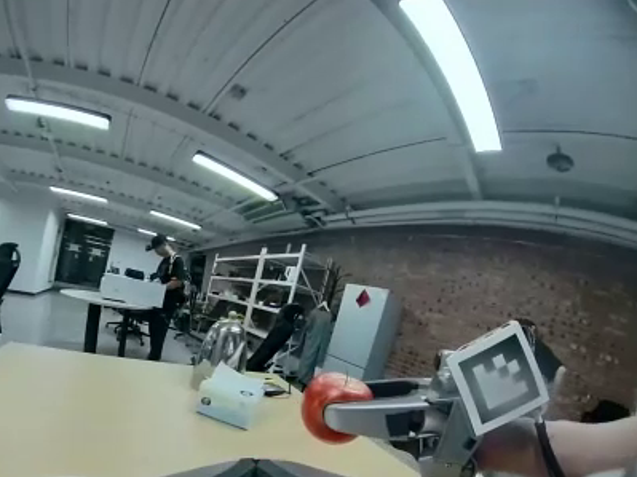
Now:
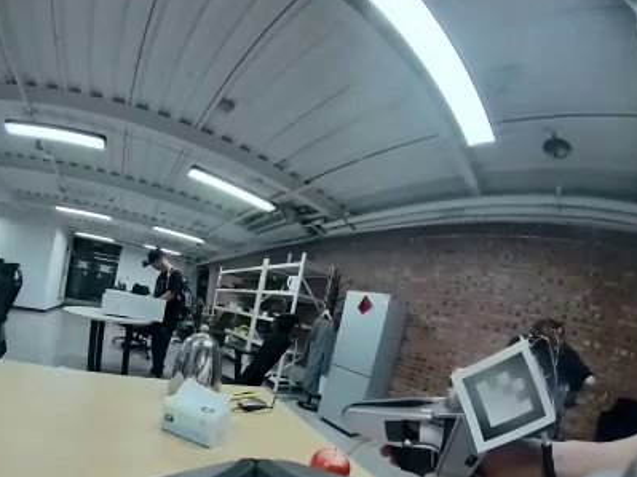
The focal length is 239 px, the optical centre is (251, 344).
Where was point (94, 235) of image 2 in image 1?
[87, 217]
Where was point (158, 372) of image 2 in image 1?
[157, 358]
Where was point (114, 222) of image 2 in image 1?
[109, 205]
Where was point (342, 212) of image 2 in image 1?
[343, 206]
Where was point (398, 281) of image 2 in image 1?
[394, 277]
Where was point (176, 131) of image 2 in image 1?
[183, 115]
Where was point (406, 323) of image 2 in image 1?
[401, 317]
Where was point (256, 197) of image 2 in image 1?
[258, 185]
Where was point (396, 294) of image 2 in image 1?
[393, 289]
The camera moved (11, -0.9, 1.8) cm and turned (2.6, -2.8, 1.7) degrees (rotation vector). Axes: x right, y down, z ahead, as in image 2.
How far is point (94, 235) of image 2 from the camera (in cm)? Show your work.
Same point in image 1: (87, 217)
Lens distortion: too large to triangulate
Estimated depth ≈ 434.5 cm
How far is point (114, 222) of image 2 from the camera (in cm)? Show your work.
Same point in image 1: (109, 205)
Lens distortion: too large to triangulate
Estimated depth ≈ 436.7 cm
